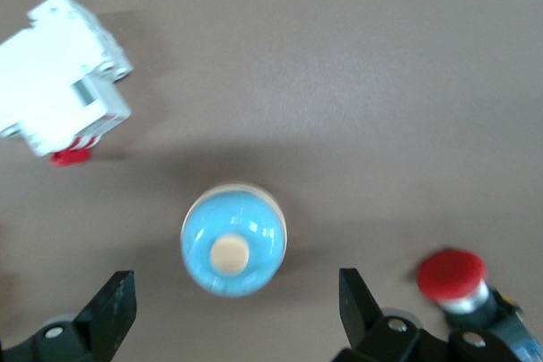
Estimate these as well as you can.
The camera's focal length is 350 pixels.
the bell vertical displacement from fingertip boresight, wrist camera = Up 0.3 inches
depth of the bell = 7.3 inches
